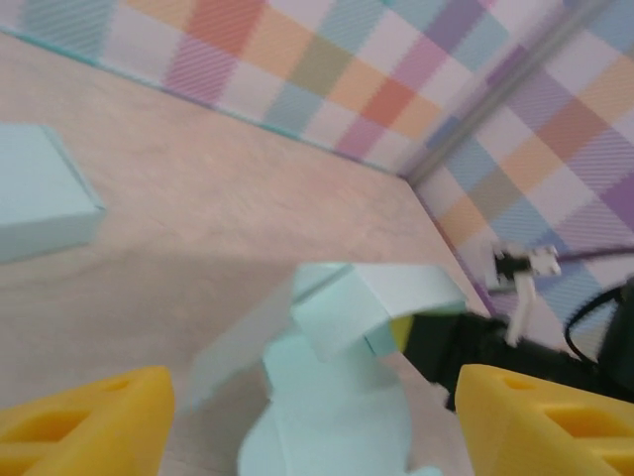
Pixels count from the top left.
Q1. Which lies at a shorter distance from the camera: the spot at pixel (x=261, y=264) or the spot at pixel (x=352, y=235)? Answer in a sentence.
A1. For the spot at pixel (x=261, y=264) versus the spot at pixel (x=352, y=235), closer to the camera is the spot at pixel (x=261, y=264).

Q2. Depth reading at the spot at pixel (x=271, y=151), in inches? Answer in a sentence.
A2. Along the camera's viewing axis, the spot at pixel (x=271, y=151) is 24.9 in out.

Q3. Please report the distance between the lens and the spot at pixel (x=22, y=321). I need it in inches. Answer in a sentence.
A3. The estimated depth of the spot at pixel (x=22, y=321) from the camera is 10.6 in.

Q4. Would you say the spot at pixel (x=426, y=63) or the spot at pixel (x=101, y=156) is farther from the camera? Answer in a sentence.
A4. Out of the spot at pixel (x=426, y=63) and the spot at pixel (x=101, y=156), the one further from the camera is the spot at pixel (x=426, y=63).

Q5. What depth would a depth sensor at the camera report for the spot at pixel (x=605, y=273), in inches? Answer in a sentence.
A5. The spot at pixel (x=605, y=273) is at a depth of 25.1 in.

